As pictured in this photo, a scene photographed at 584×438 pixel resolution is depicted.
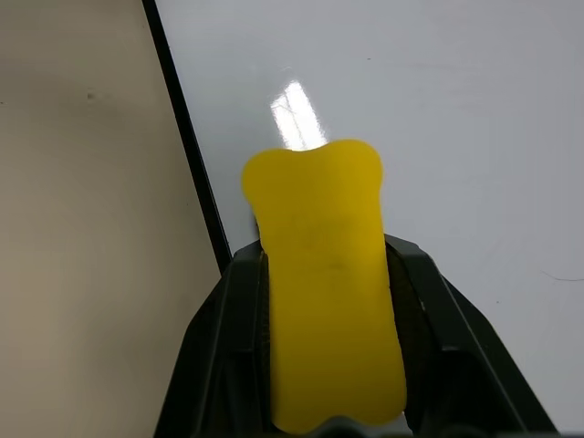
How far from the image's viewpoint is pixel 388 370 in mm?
72

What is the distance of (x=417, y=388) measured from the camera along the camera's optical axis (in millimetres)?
66

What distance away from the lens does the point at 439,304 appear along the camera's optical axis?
6.5 cm

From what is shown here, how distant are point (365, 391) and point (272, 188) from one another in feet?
0.16

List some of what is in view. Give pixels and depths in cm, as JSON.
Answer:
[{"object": "eraser", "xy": [329, 273], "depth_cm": 7.9}]

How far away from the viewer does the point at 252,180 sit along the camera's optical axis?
89 millimetres

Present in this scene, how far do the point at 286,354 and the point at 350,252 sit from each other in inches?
1.01

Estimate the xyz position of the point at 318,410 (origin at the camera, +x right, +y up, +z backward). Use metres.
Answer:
(0.006, -0.038, -0.070)

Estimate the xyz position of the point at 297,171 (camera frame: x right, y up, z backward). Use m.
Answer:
(0.002, 0.012, -0.088)

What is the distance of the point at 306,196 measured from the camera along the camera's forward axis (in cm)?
8.6

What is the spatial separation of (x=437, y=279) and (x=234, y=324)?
40 mm

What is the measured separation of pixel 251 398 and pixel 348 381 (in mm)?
21

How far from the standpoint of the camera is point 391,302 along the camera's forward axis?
79 mm

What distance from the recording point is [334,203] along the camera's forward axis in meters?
0.08

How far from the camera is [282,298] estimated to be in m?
0.08

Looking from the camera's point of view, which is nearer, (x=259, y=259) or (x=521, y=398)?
(x=521, y=398)
